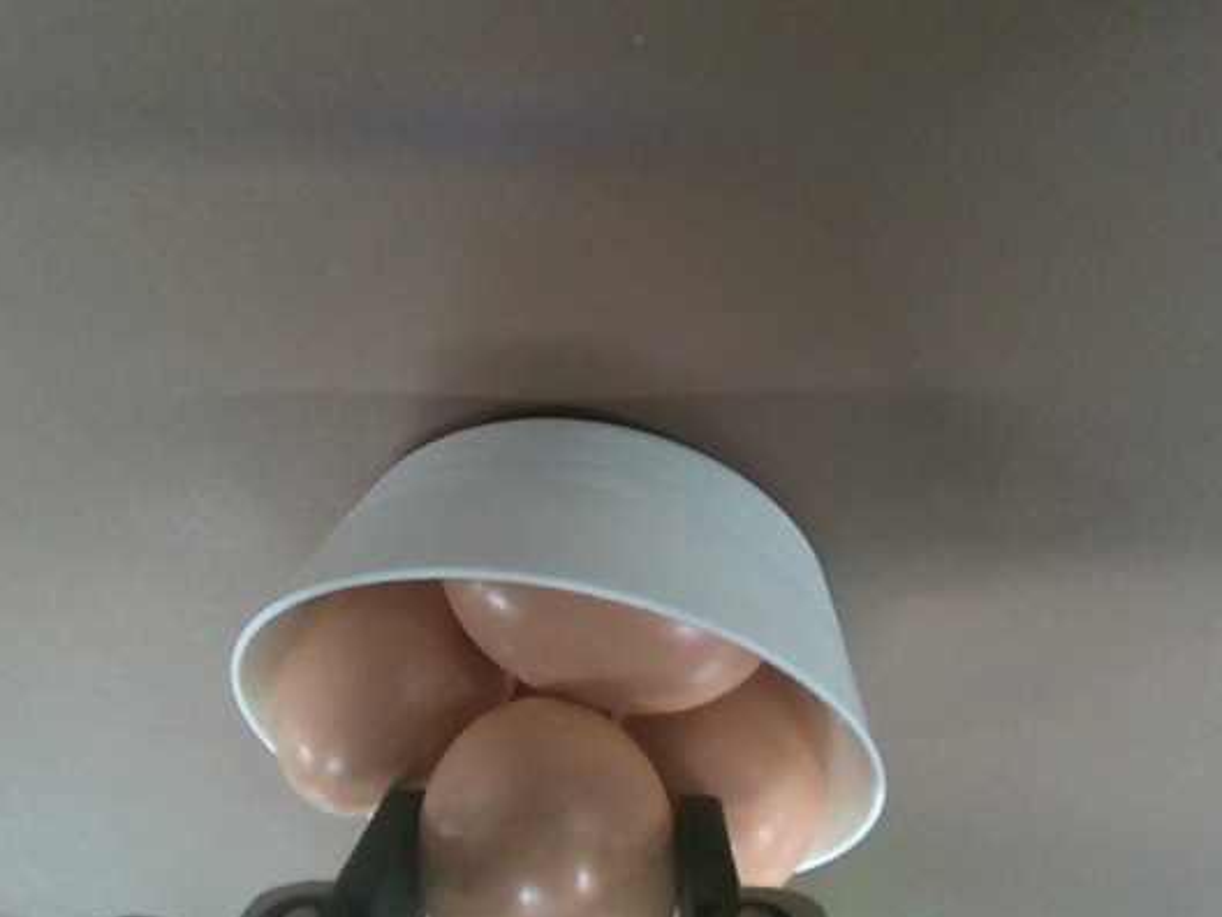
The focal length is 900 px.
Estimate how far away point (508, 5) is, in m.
0.110
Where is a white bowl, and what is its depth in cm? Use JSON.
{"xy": [602, 510], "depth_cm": 13.1}
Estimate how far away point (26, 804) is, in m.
0.381
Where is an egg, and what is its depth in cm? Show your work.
Pixel: (614, 656)
Endpoints: (454, 611), (727, 690)
Size in pixels = sqrt((727 - 454)^2 + (690 - 611)^2) = 284 px
Real size: about 4.5 cm
Distance = focal length * real size / size in pixels = 900 * 4.5 / 284 = 14.3 cm
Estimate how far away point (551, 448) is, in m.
0.144
